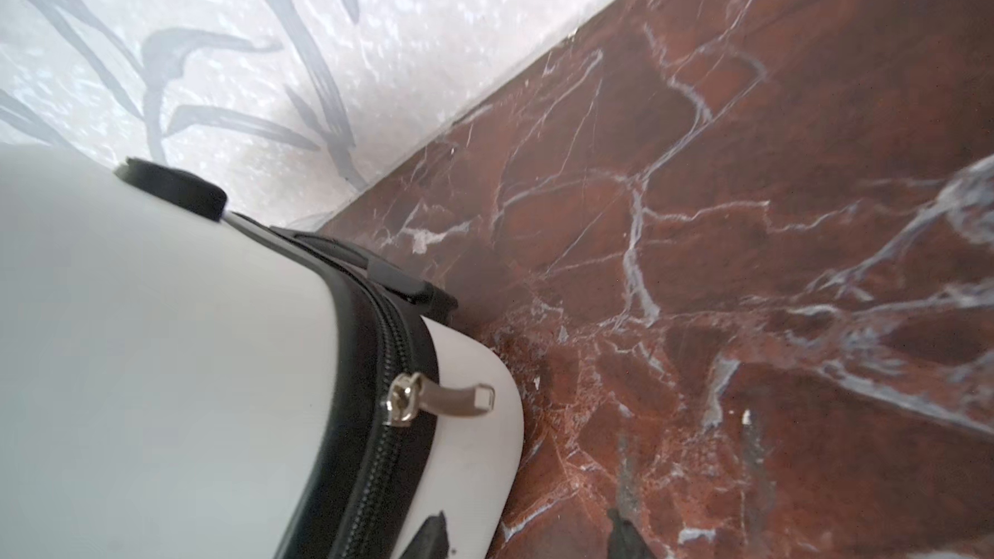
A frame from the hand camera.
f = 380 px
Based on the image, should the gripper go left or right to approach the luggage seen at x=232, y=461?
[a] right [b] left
[b] left

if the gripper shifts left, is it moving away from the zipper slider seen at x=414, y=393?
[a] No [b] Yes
[a] No

